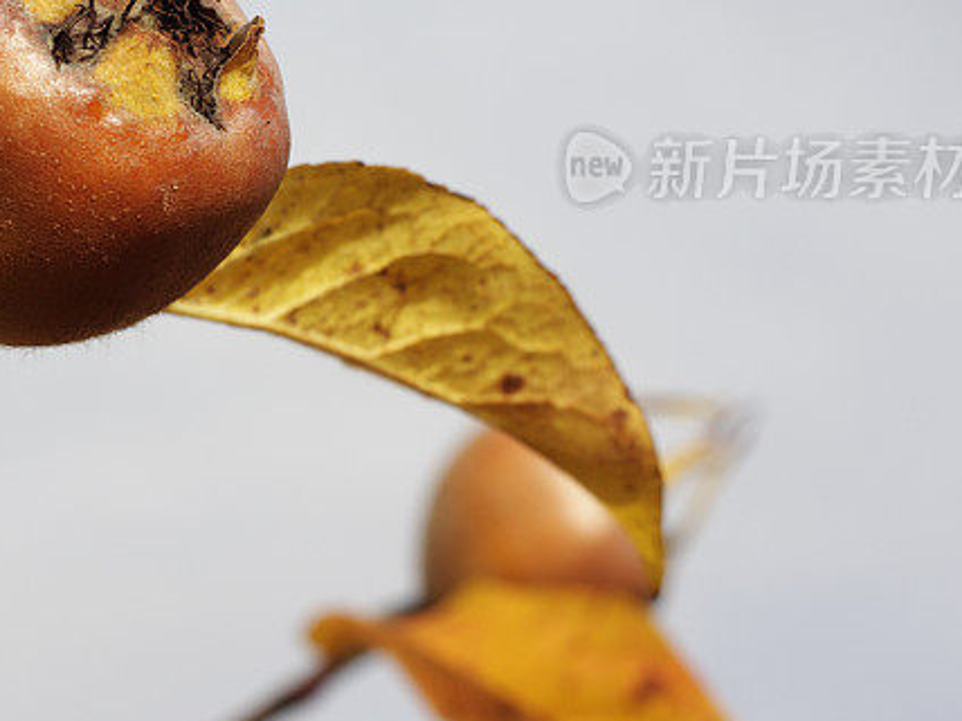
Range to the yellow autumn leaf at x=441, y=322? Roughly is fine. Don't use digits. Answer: Twenty-one centimetres.
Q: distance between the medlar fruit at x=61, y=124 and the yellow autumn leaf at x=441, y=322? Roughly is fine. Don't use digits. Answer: Six centimetres.
